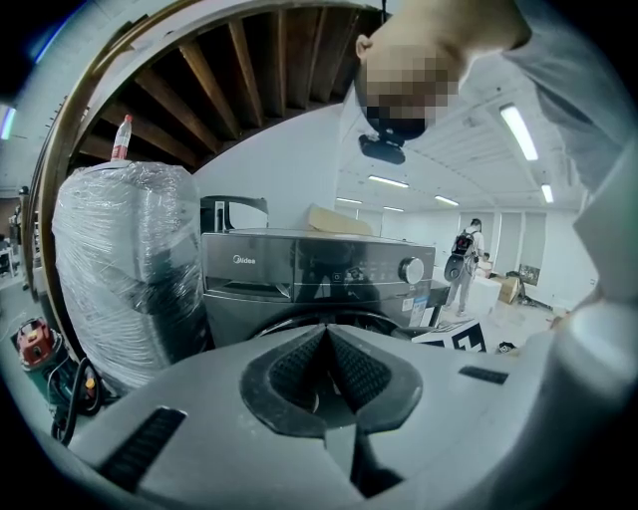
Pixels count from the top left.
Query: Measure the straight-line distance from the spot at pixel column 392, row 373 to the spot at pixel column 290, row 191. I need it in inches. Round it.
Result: 67
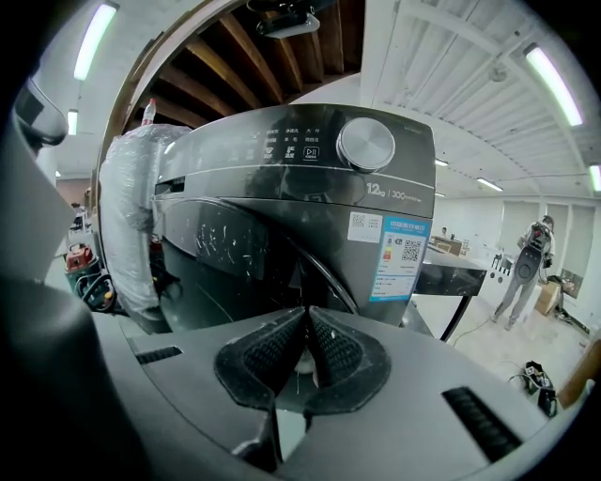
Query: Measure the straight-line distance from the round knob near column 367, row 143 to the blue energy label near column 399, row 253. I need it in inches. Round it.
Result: 5
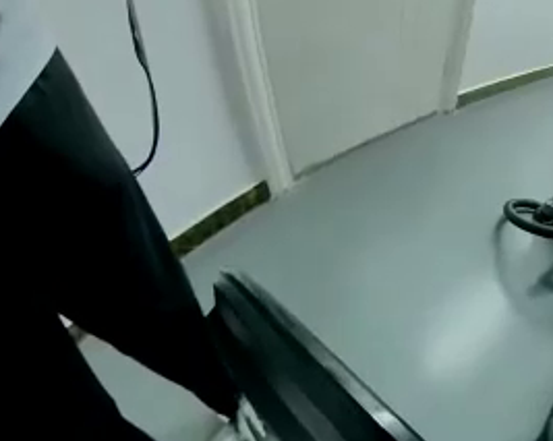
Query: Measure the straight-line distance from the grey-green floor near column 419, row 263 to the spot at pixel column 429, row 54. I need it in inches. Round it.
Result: 39
